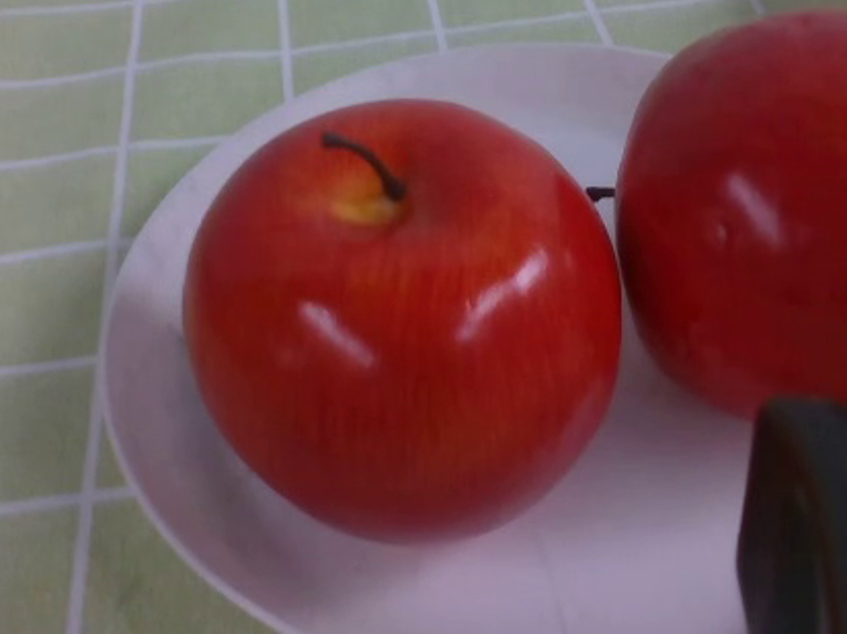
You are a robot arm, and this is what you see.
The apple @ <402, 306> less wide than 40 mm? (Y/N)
N
